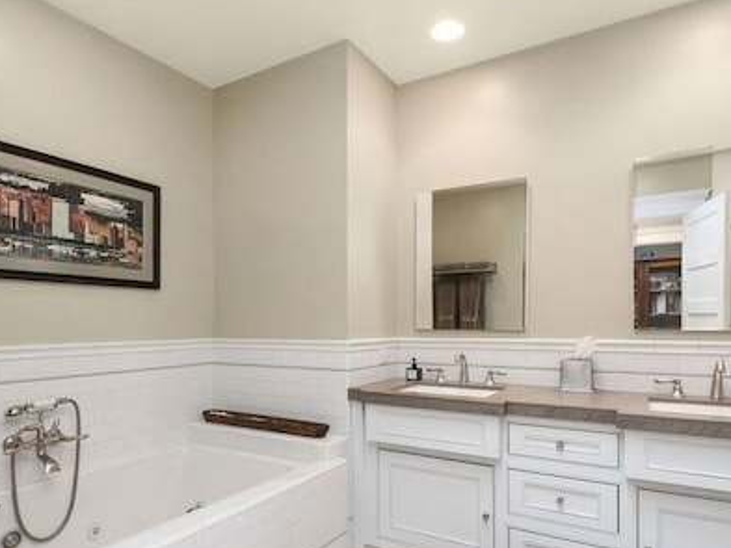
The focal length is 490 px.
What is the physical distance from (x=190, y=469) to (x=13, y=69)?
81.4 inches

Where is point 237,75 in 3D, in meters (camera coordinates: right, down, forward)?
(-0.76, -1.15, 2.96)

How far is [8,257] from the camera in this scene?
2.00 m

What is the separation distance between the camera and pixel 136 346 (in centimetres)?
249

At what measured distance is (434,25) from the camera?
2547 mm

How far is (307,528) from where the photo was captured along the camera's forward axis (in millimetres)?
2007

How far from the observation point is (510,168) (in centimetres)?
275

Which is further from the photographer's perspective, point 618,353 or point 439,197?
point 439,197

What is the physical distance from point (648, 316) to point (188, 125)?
2663mm

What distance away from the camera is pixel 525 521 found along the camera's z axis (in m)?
2.03

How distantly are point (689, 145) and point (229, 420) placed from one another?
8.66 ft

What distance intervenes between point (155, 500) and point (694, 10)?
3507mm

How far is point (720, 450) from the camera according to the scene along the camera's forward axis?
1.68 meters

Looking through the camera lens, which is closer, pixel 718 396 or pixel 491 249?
pixel 718 396

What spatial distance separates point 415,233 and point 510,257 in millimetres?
583

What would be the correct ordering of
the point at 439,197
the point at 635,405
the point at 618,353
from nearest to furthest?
the point at 635,405, the point at 618,353, the point at 439,197

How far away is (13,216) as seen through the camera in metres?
2.05

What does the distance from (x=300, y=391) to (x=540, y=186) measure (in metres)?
1.67

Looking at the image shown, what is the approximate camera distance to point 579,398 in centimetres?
217

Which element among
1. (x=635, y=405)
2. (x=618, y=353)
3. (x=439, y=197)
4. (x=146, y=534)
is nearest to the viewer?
(x=146, y=534)

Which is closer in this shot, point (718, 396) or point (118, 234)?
point (718, 396)

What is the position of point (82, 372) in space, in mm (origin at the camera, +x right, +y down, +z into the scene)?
(-1338, 471, 2224)

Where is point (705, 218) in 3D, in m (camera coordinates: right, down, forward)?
(1.53, -0.24, 2.30)
